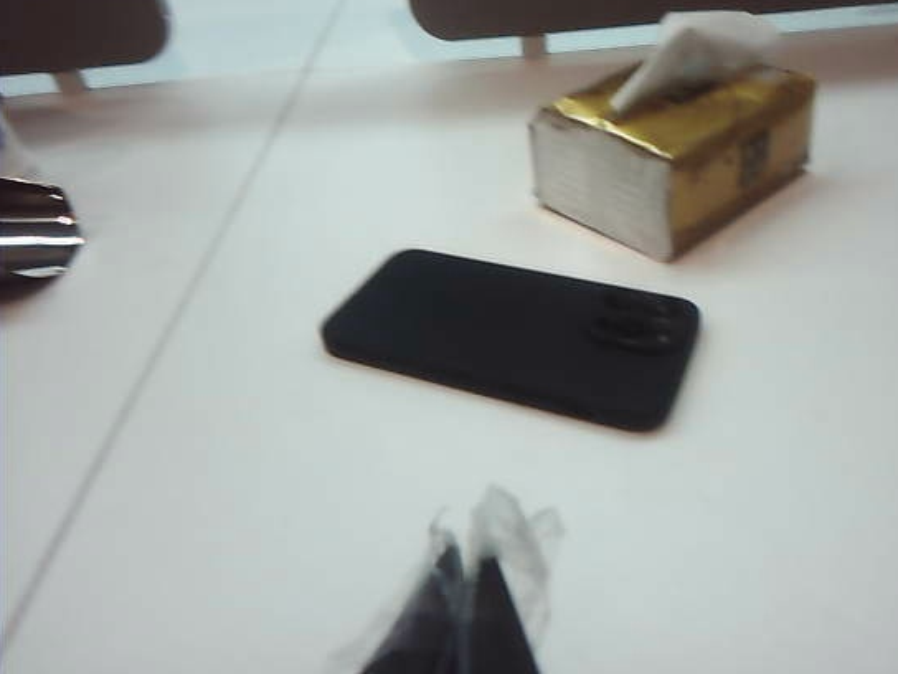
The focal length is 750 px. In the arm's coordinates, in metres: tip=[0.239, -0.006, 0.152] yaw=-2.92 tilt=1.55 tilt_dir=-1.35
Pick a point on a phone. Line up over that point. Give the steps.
Phone: pixel (575, 347)
Going straight down, the gripper lands: below the image
Error right in the image ≈ 0.013 m
Error up in the image ≈ 0.197 m
Image right, in the arm's axes = (cos(yaw), sin(yaw)) = (cos(-2.92), sin(-2.92)) = (-0.976, -0.220)
Image up, in the arm's axes = (-sin(yaw), cos(yaw)) = (0.220, -0.976)
Move = error right * image right + error up * image up = 0.013 * (-0.976, -0.220) + 0.197 * (0.220, -0.976) = (0.031, -0.195) m
New position = tip + move = (0.239, -0.006) + (0.031, -0.195) = (0.270, -0.201) m
Length of the move = sqrt(0.031^2 + (-0.195)^2) = 0.197 m
Lined up to begin with (within 0.02 m)? 0.197 >= 0.02, so no
